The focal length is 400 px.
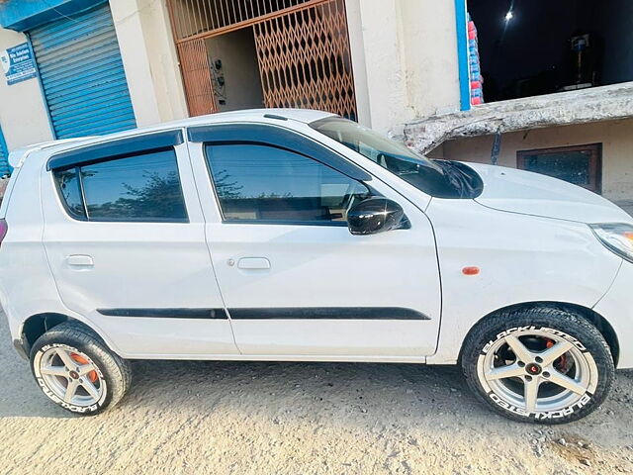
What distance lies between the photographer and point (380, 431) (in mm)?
2127

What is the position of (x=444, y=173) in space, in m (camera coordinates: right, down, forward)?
(0.78, -0.39, 2.41)

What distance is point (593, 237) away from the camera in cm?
182

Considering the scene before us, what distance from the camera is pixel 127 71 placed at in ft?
20.1

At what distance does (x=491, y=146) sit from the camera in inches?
209

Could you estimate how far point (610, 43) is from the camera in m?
7.55

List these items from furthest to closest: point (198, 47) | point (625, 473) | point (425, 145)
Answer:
point (198, 47), point (425, 145), point (625, 473)

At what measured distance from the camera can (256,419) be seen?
7.65 feet

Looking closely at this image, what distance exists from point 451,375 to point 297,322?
1.10 metres

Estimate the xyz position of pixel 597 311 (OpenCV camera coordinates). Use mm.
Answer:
(1294, 339, 1831)

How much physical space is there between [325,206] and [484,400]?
132 cm

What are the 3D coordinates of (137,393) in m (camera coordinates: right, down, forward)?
(-1.22, 1.06, 2.72)

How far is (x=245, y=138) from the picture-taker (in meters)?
2.14

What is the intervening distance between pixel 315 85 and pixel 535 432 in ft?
14.8

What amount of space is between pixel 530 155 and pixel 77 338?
17.9 feet

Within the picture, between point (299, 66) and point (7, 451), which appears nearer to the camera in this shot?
point (7, 451)

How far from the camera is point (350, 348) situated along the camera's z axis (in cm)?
214

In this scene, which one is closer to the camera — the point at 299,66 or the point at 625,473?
the point at 625,473

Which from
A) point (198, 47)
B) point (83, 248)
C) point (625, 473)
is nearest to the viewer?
point (625, 473)

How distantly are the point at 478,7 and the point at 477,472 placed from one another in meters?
11.6

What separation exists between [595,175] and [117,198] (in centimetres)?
553

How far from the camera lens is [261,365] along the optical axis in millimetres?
2836
